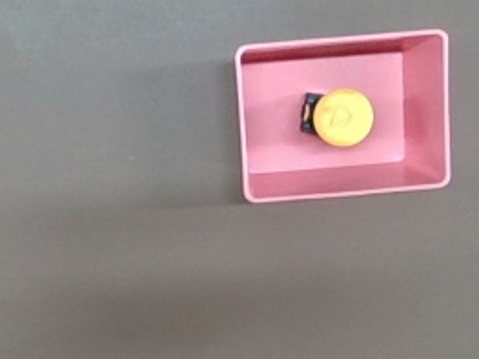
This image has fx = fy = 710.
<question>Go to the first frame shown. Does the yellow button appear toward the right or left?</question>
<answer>right</answer>
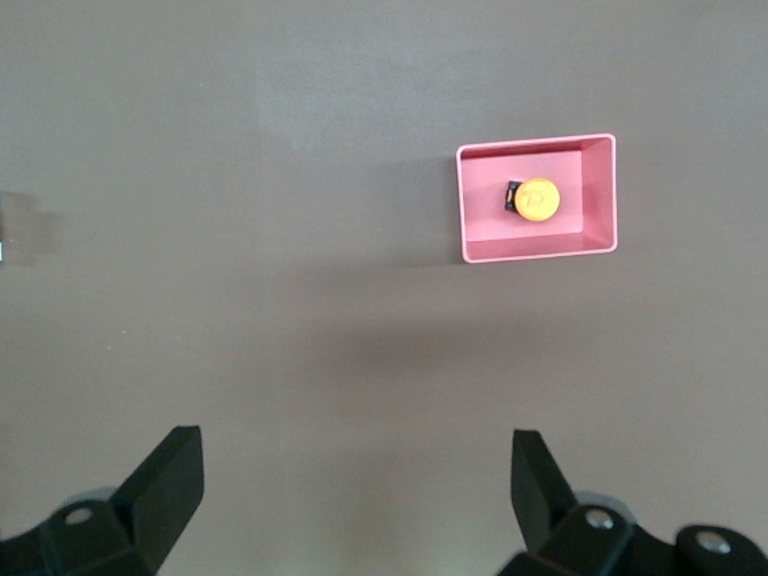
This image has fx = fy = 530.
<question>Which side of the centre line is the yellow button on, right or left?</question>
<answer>right</answer>
